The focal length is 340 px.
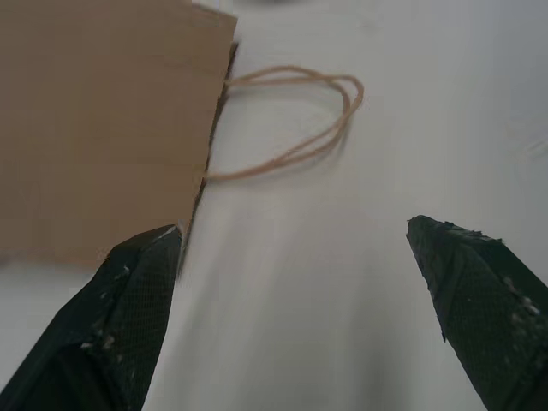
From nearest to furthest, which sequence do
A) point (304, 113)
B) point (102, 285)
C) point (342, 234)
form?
point (102, 285) → point (342, 234) → point (304, 113)

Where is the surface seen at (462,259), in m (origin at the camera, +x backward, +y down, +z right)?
(-0.075, 0.012, 0.042)

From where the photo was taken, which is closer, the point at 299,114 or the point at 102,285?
the point at 102,285

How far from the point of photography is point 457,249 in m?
0.077

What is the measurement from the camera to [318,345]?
145 mm

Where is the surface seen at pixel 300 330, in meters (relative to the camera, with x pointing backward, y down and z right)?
(-0.150, 0.055, 0.012)

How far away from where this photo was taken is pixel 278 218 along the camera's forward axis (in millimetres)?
181

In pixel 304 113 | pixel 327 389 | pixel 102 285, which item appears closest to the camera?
pixel 102 285

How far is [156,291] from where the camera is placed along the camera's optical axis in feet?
0.262

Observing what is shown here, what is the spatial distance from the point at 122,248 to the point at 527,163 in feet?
0.655

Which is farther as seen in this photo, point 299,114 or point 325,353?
point 299,114

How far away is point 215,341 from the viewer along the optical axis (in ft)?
0.506

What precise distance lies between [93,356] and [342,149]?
16.8 cm

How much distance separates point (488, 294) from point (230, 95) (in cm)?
20.1

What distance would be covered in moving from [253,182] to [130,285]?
130mm

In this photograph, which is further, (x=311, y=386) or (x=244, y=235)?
(x=244, y=235)

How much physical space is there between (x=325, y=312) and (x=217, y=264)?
0.193 feet

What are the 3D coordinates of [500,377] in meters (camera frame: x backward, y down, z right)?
(-0.065, 0.033, 0.044)

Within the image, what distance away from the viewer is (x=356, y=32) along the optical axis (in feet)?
0.820

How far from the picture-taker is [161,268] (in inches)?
3.30

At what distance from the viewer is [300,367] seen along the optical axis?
142 millimetres

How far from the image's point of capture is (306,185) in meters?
0.188
